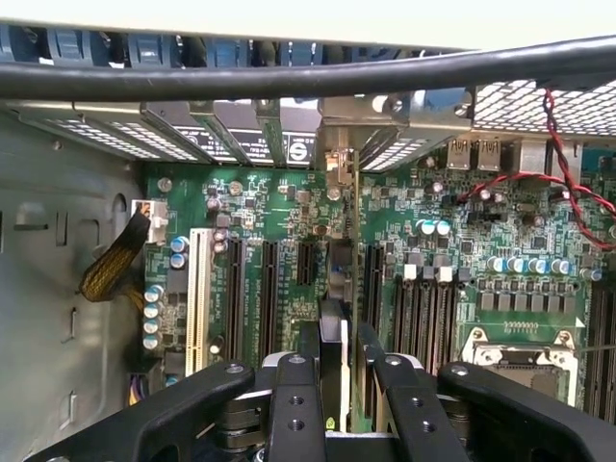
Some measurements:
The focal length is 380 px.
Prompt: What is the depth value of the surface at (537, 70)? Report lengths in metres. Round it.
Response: 0.08 m, roughly.

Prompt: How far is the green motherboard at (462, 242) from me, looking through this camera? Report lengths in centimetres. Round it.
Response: Its depth is about 24 cm.

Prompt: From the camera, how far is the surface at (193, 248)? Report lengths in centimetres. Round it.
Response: 22 cm.

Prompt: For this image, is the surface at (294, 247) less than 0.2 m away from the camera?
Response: no

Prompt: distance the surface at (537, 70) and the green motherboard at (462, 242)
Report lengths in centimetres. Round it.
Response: Straight line: 17 cm.

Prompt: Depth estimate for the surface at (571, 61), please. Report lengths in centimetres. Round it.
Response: Looks like 8 cm.

